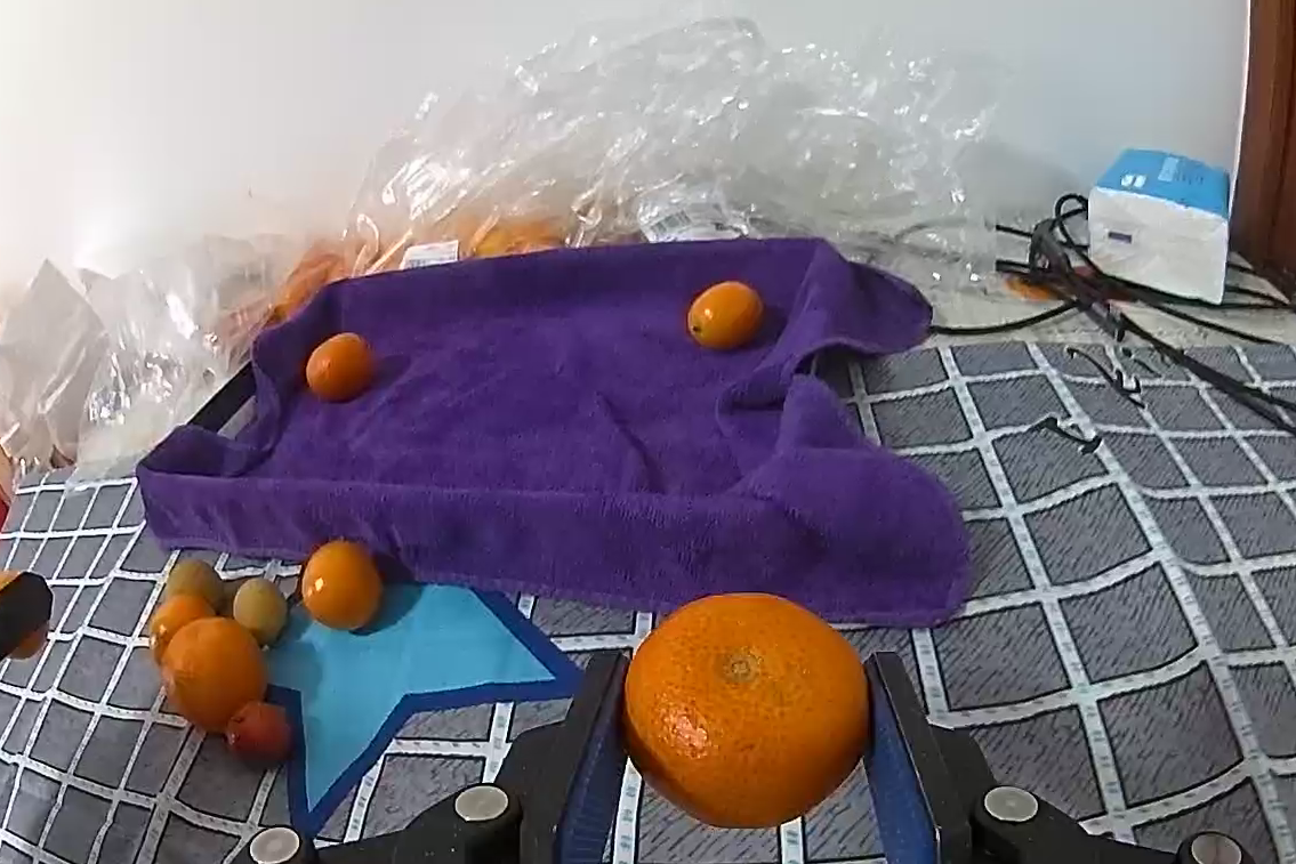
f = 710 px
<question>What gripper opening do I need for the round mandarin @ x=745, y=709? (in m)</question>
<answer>About 0.037 m, judging by the image.</answer>
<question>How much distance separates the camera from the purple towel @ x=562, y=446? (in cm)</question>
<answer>It's about 28.3 cm away.</answer>
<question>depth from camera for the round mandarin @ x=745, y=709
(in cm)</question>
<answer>9.6 cm from the camera.</answer>
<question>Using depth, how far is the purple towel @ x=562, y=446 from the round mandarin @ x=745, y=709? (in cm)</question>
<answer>It's about 20.7 cm.</answer>
